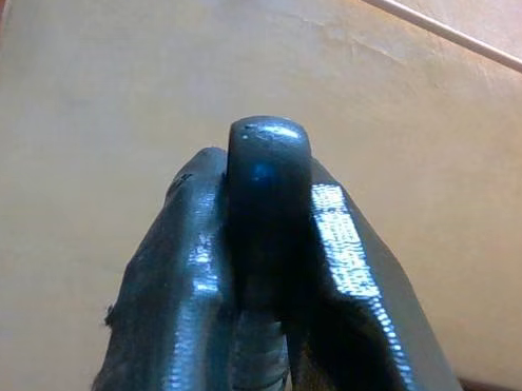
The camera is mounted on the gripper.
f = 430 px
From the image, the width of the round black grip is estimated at 13 mm.
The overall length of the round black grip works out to 33 mm.
